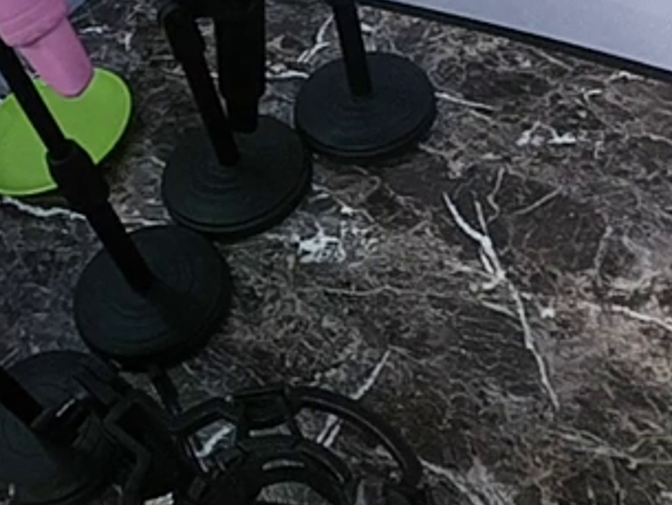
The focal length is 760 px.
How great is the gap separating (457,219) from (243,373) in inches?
6.76

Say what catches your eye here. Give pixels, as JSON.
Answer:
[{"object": "black shock mount", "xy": [276, 488]}]

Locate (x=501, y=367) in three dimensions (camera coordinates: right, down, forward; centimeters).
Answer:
(9.8, 6.8, 43.7)

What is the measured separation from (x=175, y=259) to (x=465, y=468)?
233 millimetres

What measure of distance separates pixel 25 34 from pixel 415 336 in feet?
0.940

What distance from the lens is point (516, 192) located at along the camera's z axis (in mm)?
507

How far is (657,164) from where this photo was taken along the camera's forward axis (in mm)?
501

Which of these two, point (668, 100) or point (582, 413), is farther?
point (668, 100)

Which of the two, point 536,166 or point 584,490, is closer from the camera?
point 584,490

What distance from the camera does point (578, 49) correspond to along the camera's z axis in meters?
0.583

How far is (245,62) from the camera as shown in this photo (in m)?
0.461

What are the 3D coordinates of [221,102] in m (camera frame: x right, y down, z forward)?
(-0.076, -0.100, 0.496)

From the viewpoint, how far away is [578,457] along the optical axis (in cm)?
39.8

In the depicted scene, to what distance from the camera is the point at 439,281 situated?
478 mm

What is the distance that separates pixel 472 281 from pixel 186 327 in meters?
0.182

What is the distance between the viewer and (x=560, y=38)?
602 millimetres

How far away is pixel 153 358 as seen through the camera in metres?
0.464

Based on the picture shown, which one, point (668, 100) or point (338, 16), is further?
point (668, 100)
